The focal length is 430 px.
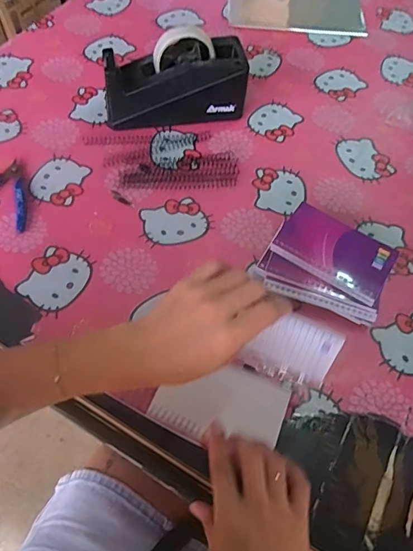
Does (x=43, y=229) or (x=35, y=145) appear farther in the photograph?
(x=35, y=145)

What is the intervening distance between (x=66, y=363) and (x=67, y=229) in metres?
0.241

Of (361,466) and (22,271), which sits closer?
(361,466)

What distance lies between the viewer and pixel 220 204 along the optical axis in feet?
1.914

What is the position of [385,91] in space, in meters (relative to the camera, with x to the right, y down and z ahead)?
(0.303, -0.309, 0.728)

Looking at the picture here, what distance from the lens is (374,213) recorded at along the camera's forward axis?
58.9 centimetres

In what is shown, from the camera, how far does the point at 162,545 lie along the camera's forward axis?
49.9 cm

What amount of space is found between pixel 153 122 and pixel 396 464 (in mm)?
538

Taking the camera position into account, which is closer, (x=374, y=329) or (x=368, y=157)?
(x=374, y=329)

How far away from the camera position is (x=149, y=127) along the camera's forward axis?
2.126 ft

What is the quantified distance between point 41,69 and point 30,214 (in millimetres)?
318

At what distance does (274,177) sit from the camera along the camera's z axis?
0.614 m

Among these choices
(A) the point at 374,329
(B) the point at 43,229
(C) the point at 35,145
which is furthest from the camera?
(C) the point at 35,145

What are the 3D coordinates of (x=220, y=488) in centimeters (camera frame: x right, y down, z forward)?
(1.2, 18.3, 37.1)

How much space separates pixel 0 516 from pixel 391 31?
4.863ft

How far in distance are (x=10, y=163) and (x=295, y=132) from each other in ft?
1.378

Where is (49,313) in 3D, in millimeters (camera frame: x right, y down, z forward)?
(-177, 42, 486)

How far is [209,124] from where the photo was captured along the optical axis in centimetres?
66.4

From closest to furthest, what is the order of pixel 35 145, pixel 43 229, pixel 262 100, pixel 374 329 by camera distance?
pixel 374 329 < pixel 43 229 < pixel 35 145 < pixel 262 100

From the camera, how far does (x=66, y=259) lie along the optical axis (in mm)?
526

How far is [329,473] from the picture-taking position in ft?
1.368

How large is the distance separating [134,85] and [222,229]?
0.777 ft

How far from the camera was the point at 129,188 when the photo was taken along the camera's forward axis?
590 mm
